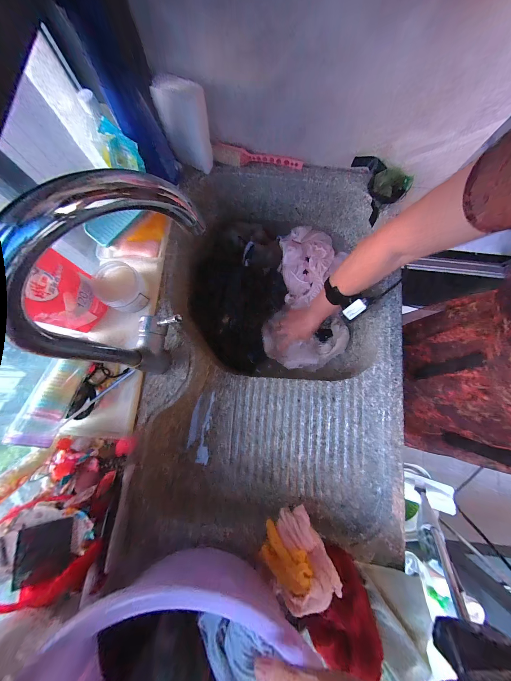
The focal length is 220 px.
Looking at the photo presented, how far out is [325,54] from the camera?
0.351 meters

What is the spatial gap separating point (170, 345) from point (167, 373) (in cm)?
5.7

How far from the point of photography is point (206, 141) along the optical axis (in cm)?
47.3

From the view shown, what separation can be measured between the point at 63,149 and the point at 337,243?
30.03 inches

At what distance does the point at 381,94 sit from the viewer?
0.397 m

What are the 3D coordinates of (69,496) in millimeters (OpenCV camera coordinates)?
(-281, 236, 333)

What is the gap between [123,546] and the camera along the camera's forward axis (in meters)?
0.377

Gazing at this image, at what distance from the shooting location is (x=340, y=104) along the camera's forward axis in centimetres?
41.9

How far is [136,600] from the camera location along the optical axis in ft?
0.811

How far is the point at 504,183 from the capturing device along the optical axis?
198 millimetres

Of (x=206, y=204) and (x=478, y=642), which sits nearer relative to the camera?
(x=478, y=642)

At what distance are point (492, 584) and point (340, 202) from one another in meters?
1.336

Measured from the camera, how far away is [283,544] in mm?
362

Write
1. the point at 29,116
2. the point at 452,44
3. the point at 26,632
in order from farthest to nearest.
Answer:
the point at 29,116
the point at 452,44
the point at 26,632

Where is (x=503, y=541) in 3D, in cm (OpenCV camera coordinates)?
(137.1, 111.3, 121.8)

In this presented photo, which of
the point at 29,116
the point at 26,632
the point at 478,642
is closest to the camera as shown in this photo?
the point at 478,642

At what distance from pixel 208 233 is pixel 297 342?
39.7 centimetres

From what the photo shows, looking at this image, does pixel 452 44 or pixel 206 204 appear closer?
pixel 452 44

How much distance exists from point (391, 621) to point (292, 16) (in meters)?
0.955

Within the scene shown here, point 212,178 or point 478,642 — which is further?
point 212,178

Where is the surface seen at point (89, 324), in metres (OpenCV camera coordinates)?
(-0.325, -0.031, 0.431)

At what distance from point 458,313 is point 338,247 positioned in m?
0.366

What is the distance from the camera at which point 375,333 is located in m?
0.503
